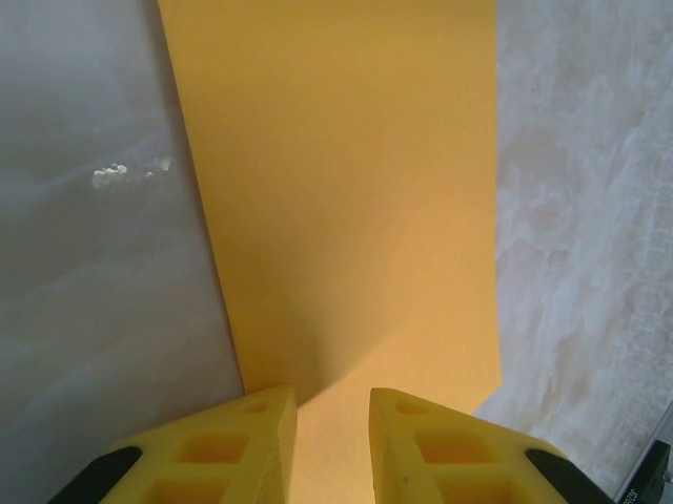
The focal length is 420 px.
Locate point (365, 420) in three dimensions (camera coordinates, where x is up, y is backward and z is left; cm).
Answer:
(-4.5, -11.3, -1.0)

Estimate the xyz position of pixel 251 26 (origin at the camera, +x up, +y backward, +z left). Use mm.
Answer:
(40, -72, 14)

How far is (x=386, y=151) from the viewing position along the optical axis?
99 mm

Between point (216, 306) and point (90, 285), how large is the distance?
0.072ft

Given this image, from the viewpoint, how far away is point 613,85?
0.573 feet

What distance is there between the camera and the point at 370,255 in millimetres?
102

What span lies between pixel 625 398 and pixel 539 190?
8.87 inches

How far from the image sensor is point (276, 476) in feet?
0.223

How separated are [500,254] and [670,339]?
315 millimetres

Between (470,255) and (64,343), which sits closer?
(64,343)

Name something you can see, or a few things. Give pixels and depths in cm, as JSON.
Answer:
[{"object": "paper", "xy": [347, 211], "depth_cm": 9.5}]

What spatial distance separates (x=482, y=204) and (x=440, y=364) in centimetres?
5.2

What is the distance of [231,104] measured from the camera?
0.073 metres

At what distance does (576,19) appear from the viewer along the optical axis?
0.144m

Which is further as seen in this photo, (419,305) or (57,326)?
(419,305)

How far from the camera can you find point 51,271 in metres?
0.060

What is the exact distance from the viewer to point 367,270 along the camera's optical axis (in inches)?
4.02

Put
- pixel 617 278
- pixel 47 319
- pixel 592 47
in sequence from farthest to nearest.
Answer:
pixel 617 278 → pixel 592 47 → pixel 47 319
